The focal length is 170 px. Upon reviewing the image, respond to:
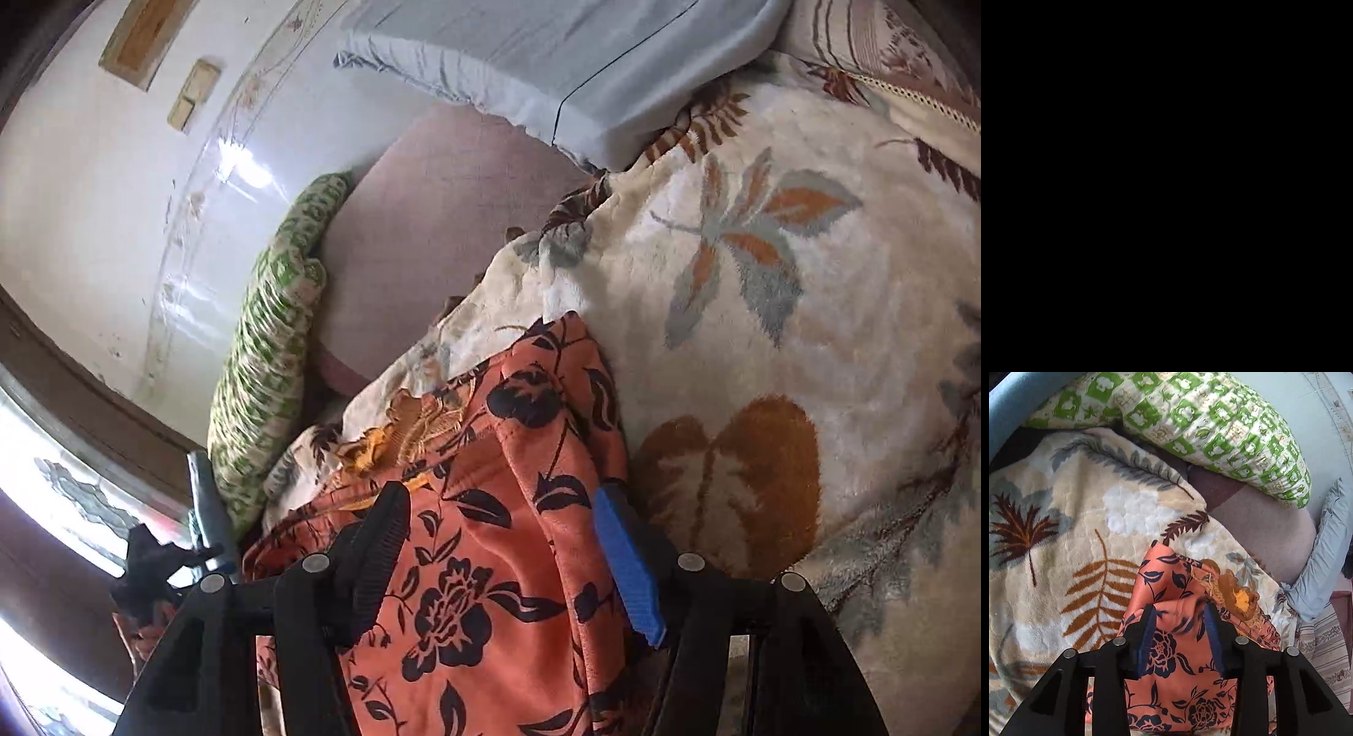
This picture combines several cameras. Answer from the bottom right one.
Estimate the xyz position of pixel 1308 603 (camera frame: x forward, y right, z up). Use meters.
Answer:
(0.560, 0.594, -0.211)

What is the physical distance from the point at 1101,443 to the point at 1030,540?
199 millimetres

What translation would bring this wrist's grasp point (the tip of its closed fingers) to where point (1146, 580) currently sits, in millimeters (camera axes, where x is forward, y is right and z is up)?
(103, -38, 6)

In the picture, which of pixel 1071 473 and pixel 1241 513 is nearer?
pixel 1071 473

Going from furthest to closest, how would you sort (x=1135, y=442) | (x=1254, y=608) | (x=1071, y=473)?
(x=1254, y=608) > (x=1135, y=442) > (x=1071, y=473)

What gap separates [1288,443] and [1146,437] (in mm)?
300

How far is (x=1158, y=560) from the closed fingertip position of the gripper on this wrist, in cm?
12.5

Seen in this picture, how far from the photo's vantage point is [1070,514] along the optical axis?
0.210 meters

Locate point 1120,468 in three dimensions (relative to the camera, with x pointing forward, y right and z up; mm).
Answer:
(276, -91, 151)

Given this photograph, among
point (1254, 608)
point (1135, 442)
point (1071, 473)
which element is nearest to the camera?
point (1071, 473)

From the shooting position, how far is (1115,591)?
0.229 m

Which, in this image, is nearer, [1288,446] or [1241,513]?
[1288,446]

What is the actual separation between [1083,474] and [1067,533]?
4.02 inches

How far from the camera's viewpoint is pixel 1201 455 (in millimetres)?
272

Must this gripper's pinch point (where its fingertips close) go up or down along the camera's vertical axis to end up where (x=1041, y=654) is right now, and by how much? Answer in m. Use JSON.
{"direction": "down", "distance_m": 0.077}

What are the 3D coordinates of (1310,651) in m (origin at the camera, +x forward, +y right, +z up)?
(0.614, 0.769, -0.532)

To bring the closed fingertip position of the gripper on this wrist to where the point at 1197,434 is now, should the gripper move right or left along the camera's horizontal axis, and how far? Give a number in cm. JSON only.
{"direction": "right", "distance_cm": 3.4}

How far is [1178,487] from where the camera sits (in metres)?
0.308

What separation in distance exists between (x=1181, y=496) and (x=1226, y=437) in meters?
0.141

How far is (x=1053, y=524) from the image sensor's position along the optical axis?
19.2 cm

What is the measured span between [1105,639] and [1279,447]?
452mm

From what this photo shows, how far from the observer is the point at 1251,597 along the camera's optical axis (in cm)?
40.9

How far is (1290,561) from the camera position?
60.6 cm

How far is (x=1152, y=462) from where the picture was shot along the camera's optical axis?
280 millimetres

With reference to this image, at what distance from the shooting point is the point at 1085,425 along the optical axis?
209 millimetres

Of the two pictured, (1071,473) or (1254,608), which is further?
(1254,608)

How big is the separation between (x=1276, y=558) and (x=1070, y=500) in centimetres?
66.9
